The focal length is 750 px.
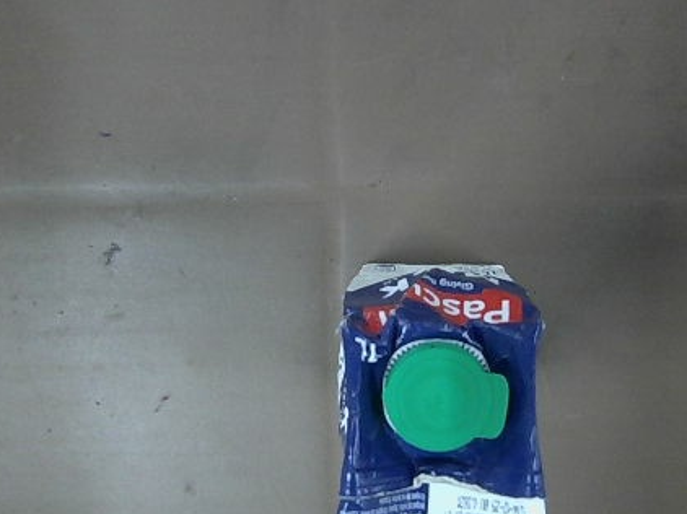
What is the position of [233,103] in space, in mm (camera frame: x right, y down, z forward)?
(-56, -79, 404)

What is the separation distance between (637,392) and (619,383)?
0.011 metres

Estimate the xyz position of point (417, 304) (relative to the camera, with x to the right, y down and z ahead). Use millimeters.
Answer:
(23, 15, 231)

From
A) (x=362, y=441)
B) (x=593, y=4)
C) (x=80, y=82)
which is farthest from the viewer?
(x=80, y=82)

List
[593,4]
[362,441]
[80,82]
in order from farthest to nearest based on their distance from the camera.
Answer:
1. [80,82]
2. [593,4]
3. [362,441]

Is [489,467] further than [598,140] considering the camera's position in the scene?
No

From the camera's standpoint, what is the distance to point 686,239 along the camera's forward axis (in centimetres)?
38.6

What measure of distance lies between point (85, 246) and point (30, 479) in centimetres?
13.5

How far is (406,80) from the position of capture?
39.4 cm

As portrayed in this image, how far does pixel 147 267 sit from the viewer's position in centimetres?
41.5

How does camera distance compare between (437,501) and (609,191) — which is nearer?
(437,501)

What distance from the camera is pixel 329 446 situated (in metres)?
0.413

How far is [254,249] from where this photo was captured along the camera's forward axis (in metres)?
0.408

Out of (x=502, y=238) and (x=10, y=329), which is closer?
(x=502, y=238)

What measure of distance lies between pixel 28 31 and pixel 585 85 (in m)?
0.288

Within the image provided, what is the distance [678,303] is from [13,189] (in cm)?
35.9

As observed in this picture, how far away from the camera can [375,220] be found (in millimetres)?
401

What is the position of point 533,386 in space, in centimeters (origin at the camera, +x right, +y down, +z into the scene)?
(5.4, 3.7, 20.9)

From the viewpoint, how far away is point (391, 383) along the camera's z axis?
0.214m

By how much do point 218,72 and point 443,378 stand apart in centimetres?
24.9

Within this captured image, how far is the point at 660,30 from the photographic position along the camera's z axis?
381mm

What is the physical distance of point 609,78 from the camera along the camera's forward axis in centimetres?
38.5
